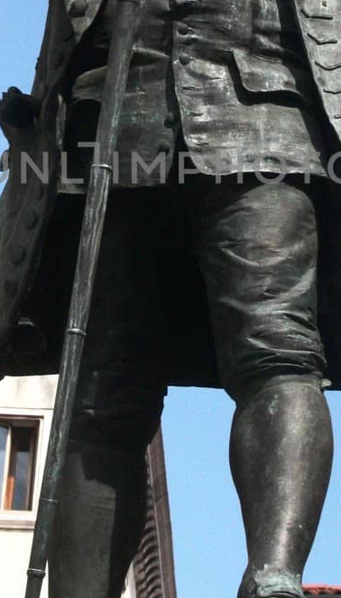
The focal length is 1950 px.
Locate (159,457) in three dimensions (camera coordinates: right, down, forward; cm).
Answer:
(-22, 308, 3812)

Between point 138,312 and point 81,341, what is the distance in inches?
21.8

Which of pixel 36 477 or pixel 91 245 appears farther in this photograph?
pixel 36 477

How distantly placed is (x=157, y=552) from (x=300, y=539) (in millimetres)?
38104

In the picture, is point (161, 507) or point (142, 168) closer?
point (142, 168)

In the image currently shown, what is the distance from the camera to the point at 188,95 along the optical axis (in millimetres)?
5088

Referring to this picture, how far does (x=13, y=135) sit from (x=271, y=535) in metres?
1.47

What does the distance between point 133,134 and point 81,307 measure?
2.13ft

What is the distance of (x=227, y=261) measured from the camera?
16.2 ft

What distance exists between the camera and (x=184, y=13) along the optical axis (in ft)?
17.2

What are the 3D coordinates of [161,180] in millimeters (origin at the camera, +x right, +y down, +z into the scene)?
(-25, -306, 5022)

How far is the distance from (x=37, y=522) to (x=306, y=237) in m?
1.01

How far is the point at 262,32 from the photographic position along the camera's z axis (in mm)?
5269

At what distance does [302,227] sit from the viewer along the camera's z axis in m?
4.99

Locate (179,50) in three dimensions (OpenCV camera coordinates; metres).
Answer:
(0.02, -0.66, 5.17)

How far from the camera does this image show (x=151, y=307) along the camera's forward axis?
5.18 m

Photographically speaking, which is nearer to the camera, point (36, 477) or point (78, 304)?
point (78, 304)

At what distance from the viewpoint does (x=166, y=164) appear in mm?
5043

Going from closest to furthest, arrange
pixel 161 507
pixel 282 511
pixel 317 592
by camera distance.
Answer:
pixel 282 511, pixel 317 592, pixel 161 507

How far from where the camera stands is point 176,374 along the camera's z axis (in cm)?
534

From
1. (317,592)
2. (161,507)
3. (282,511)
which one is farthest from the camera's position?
(161,507)

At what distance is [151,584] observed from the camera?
142ft

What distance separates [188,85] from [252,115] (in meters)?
0.19
